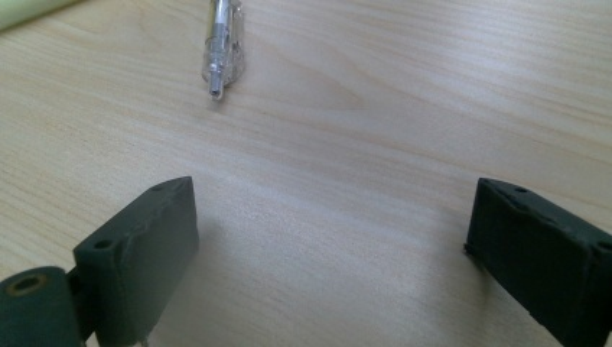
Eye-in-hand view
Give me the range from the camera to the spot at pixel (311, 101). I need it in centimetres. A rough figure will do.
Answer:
The spot at pixel (311, 101) appears at a camera distance of 13 cm.
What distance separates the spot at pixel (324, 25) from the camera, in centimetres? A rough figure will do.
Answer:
Looking through the camera, the spot at pixel (324, 25) is about 15 cm away.
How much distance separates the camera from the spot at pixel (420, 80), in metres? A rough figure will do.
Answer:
In camera coordinates, the spot at pixel (420, 80) has a depth of 0.13 m.
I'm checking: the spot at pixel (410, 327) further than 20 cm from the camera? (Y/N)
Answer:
N
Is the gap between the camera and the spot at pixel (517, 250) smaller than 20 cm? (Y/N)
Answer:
Y
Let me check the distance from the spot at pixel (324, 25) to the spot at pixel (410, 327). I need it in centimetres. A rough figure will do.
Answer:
distance from the spot at pixel (324, 25) to the spot at pixel (410, 327) is roughly 13 cm
